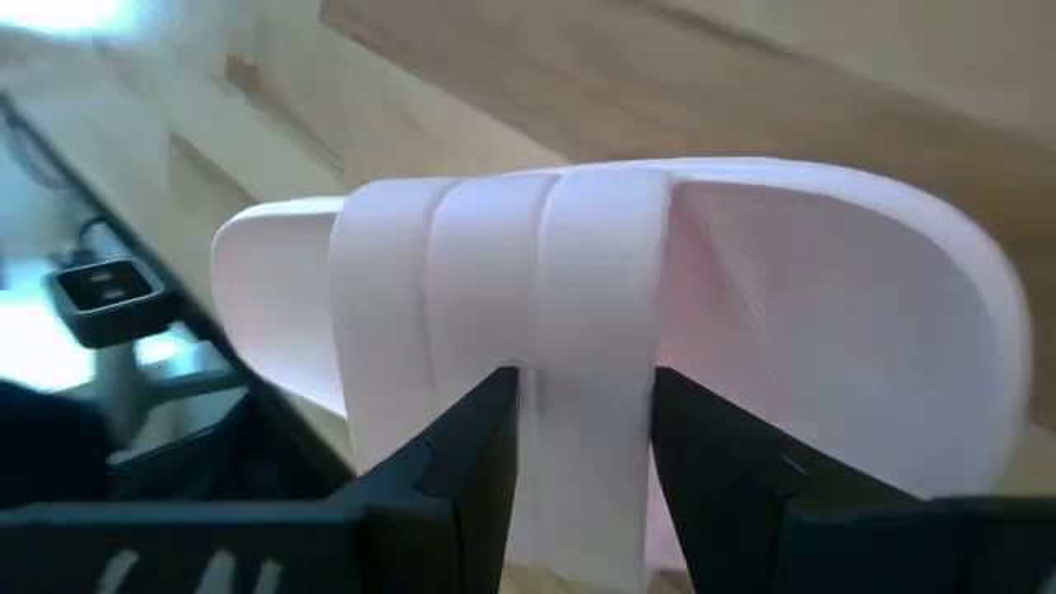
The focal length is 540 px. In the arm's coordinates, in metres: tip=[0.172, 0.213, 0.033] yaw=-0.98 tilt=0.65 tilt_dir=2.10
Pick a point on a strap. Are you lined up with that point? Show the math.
Strap: pixel (576, 330)
Going straight down, the gripper lands at: (589, 389)
Error right in the picture ~ -0.001 m
Error up in the picture ~ 0.014 m
Picture right, in the arm's axes = (cos(yaw), sin(yaw)) = (cos(-0.98), sin(-0.98)) = (0.557, -0.830)
Picture up, in the arm's axes = (-sin(yaw), cos(yaw)) = (0.830, 0.557)
Move = error right * picture right + error up * picture up = -0.001 * (0.557, -0.830) + 0.014 * (0.830, 0.557) = (0.011, 0.009) m
New position = tip + move = (0.172, 0.213) + (0.011, 0.009) = (0.183, 0.222) m
Distance to move = sqrt(0.011**2 + 0.009**2) = 0.014 m
Lined up (within 0.02 m)? 0.014 < 0.02, so yes
